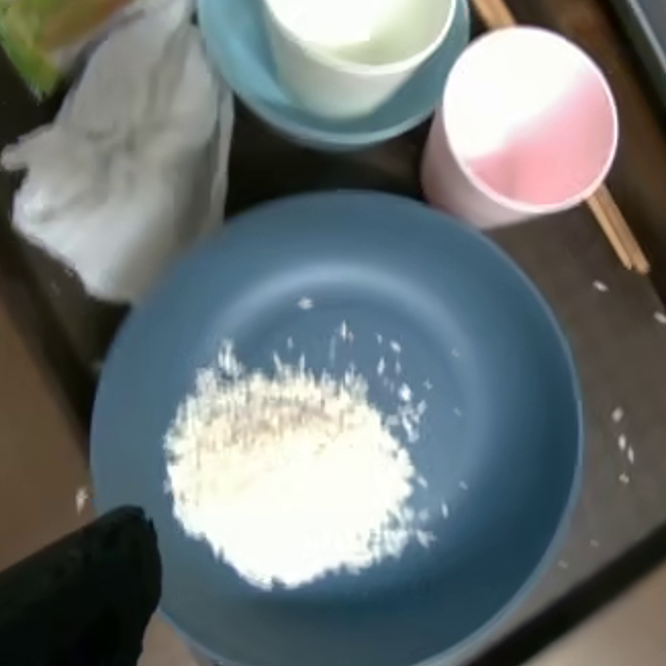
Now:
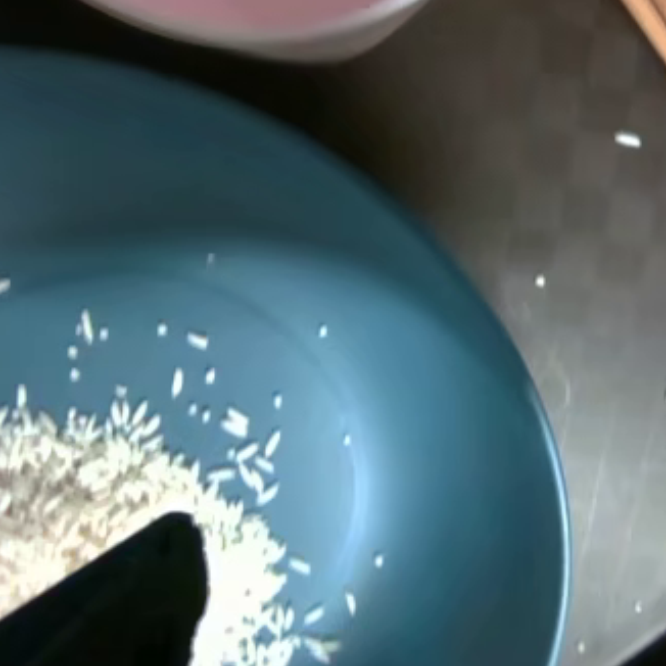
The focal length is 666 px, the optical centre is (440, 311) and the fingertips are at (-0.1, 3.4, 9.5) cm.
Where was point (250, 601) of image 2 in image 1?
[393, 497]
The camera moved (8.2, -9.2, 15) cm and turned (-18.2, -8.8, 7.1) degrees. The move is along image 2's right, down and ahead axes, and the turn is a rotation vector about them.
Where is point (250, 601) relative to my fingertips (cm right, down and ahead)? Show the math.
Same point in image 1: (393, 497)
Lens distortion: small
Corrected for the turn = (393, 497) rotated by (18.2, 8.8, -7.1) degrees = (506, 279)
Disparity in y = 279 - 601 = -322 px
Pixels from centre = 279 - 311 = -32 px
Depth = (focal length * move down - pixels from centre * move ahead) / disparity = (666 * (-9.2) - (-32) * 15) / (-322) = (-6127.2 - (-480)) / (-322) = -5647.2 / (-322) = 17.5 cm
Right of the camera = (x - centre x) * depth / focal length = (250 - 440) * 17.5 / 666 = -5.0 cm
Down from the camera = (y - centre y) * depth / focal length = (601 - 311) * 17.5 / 666 = 7.6 cm
Offset = (right, down, depth) - fingertips = (-5.0, 7.6, 17.5) - (-0.1, 3.4, 9.5) = (-4.9, 4.2, 8.0) cm
Would closing now pinch that exact spot? no
